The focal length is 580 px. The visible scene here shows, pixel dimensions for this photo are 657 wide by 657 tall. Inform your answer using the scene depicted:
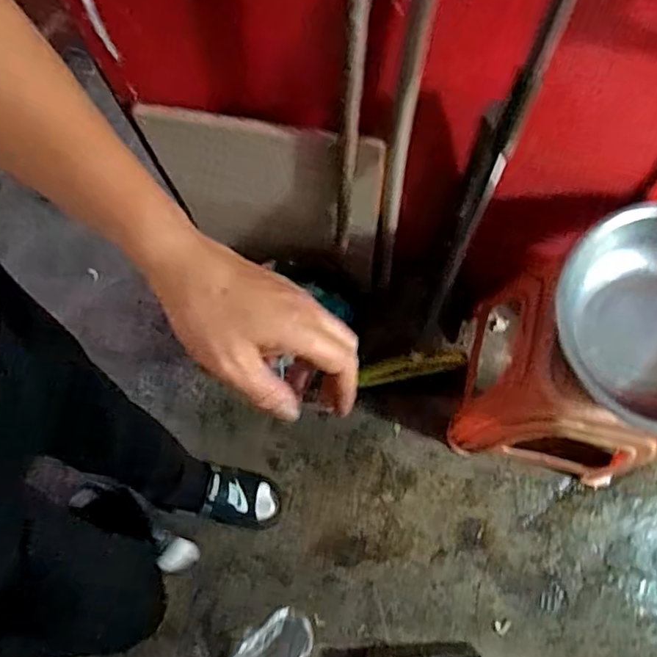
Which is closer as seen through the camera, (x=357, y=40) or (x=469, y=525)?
(x=357, y=40)

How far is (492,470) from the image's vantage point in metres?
1.27

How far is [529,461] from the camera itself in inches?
46.88

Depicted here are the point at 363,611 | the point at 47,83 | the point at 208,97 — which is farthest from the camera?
the point at 363,611

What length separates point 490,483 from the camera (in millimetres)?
1272

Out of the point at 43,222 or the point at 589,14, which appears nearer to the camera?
the point at 589,14

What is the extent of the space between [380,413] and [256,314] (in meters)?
1.00

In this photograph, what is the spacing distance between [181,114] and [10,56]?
1.745ft

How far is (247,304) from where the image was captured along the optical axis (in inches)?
14.05

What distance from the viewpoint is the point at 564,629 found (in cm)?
116.4

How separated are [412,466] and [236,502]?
395mm

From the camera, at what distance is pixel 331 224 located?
3.307ft

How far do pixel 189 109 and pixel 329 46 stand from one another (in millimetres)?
223

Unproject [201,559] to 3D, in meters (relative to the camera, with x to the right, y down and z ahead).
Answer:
(-0.273, 0.501, 1.247)

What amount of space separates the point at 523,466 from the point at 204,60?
3.332ft

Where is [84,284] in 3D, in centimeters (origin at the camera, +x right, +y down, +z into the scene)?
(-56.1, -9.7, 139.5)

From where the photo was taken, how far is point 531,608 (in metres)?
1.19

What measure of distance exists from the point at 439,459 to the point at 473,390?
0.18 meters

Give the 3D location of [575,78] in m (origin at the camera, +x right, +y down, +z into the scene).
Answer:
(0.300, -0.301, 0.709)

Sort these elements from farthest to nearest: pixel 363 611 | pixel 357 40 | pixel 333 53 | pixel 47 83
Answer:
pixel 363 611 → pixel 333 53 → pixel 357 40 → pixel 47 83

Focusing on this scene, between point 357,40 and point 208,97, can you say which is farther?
point 208,97

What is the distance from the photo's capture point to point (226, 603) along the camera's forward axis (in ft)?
3.94

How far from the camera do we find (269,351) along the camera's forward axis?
373 mm
